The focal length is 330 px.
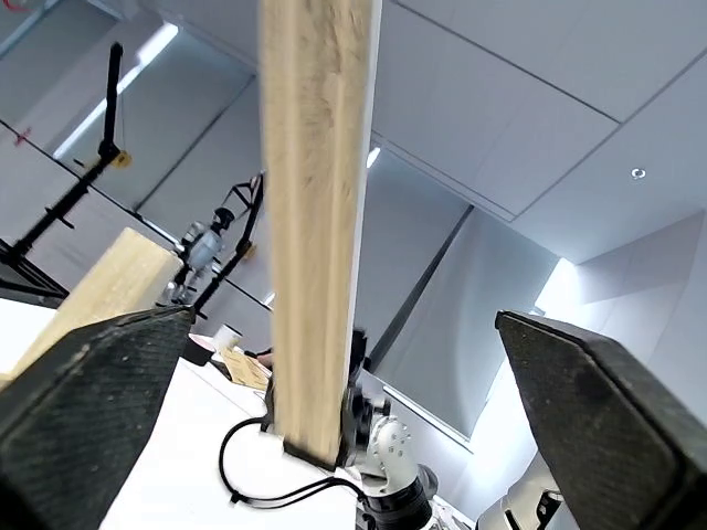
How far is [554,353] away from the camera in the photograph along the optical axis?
72 millimetres

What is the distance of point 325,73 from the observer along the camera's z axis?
0.10m

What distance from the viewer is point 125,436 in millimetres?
69

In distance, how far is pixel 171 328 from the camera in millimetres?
87

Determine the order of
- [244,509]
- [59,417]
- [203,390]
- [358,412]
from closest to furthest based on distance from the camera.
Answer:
[59,417]
[358,412]
[244,509]
[203,390]

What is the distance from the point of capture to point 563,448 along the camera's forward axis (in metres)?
0.07

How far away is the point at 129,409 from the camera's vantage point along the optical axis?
7.0 cm

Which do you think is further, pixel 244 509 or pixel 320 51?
pixel 244 509

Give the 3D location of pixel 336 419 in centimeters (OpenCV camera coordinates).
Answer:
(-1.1, 7.8, 20.0)

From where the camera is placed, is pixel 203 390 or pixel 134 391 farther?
pixel 203 390

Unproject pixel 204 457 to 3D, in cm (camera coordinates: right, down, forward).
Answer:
(-21.8, 24.6, 49.0)

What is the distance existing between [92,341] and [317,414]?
14.6 centimetres

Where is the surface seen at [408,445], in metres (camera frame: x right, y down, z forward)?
(0.052, 0.153, 0.327)

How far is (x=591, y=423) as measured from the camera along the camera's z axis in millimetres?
61

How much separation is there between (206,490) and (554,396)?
47.9 cm

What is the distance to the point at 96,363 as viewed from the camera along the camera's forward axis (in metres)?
0.06

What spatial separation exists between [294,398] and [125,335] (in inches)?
5.13

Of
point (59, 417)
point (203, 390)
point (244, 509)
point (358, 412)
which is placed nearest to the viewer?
point (59, 417)

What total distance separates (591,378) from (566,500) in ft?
0.09

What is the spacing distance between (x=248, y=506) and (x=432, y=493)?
0.25 meters

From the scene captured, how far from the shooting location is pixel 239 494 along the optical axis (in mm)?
449

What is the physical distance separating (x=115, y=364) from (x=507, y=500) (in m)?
0.42

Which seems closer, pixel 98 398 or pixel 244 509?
pixel 98 398
